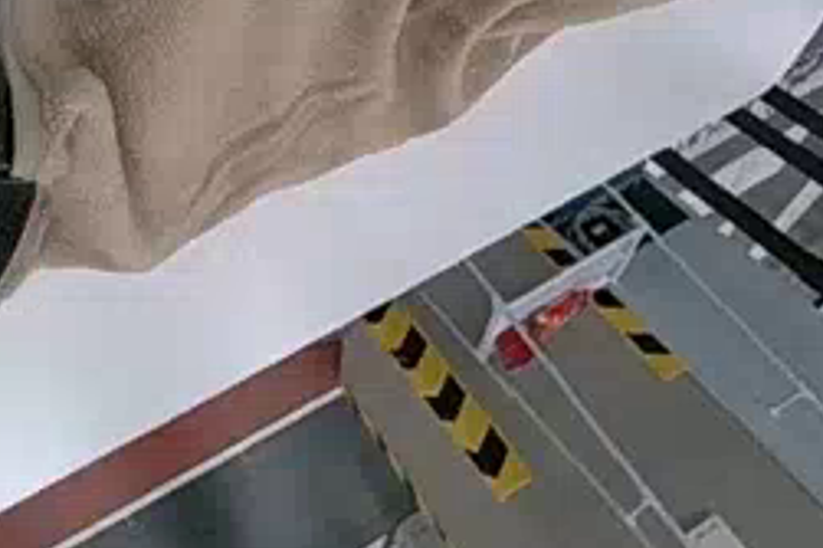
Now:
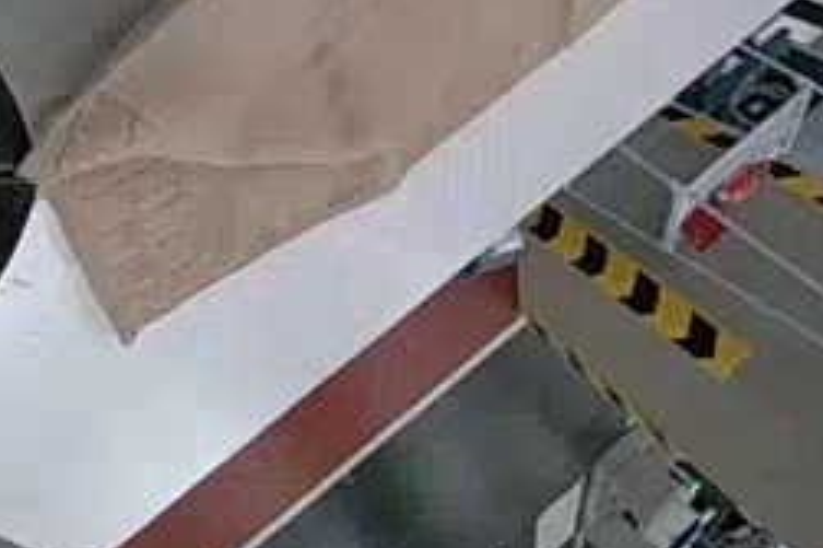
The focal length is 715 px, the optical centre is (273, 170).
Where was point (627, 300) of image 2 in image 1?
[433, 400]
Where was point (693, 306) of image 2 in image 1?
[491, 422]
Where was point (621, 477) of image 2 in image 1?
[419, 541]
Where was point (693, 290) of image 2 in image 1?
[494, 406]
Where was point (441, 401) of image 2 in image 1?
[242, 456]
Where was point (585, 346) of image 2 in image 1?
[391, 433]
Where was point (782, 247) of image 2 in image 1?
[586, 378]
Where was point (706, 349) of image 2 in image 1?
[493, 467]
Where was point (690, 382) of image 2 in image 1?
[474, 494]
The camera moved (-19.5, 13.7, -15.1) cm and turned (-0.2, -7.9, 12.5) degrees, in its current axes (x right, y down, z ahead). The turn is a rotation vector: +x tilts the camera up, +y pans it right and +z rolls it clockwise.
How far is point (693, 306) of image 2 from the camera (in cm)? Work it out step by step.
In image 1: (491, 422)
Lens distortion: small
With the camera's turn undone = (491, 422) rotated by (0.2, 7.9, -12.5) degrees = (657, 367)
Shift in y = 367 − 306 = 61 px
Pixels from centre = 367 − 170 = 197 px
Depth = (focal length × move down − pixels from centre × move ahead) / shift = (715 × 13.7 − 197 × (-15.1)) / 61 = (9795.5 − (-2974.7)) / 61 = 12770.2 / 61 = 209.3 cm
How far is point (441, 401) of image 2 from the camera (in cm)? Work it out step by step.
In image 1: (242, 456)
Lens distortion: small
With the camera's turn undone = (242, 456) rotated by (0.2, 7.9, -12.5) degrees = (403, 445)
Shift in y = 445 − 401 = 44 px
Pixels from centre = 445 − 170 = 275 px
Depth = (focal length × move down − pixels from centre × move ahead) / shift = (715 × 13.7 − 275 × (-15.1)) / 44 = (9795.5 − (-4152.5)) / 44 = 13948 / 44 = 317.0 cm
